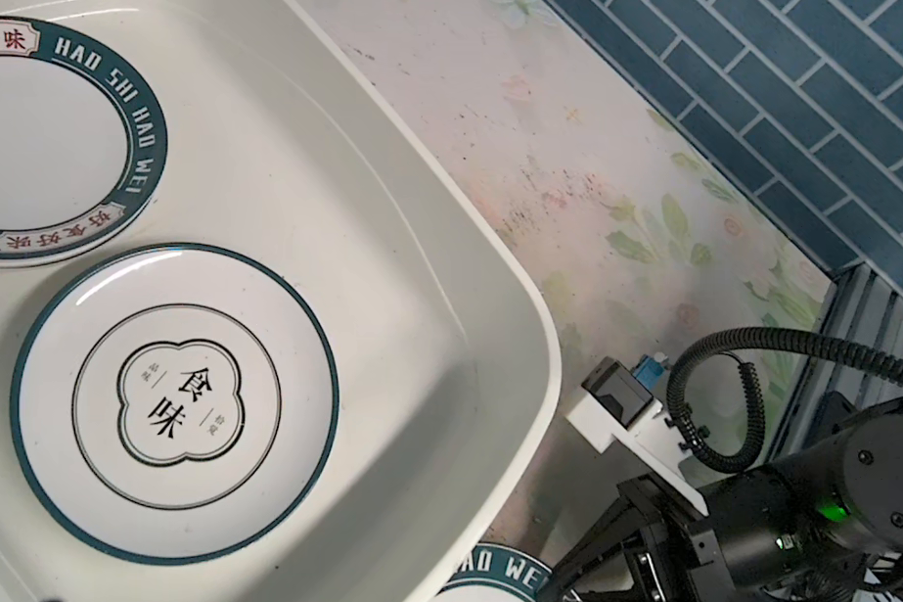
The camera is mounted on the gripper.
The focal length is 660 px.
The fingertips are 30.5 centimetres off the table.
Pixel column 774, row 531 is 12.7 centimetres above the table.
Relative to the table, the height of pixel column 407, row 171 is 7.1 centimetres.
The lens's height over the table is 40.5 centimetres.
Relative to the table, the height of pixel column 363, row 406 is 0.0 centimetres.
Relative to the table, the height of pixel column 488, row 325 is 4.4 centimetres.
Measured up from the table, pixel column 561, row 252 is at 0.0 centimetres.
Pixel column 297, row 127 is 2.9 centimetres above the table.
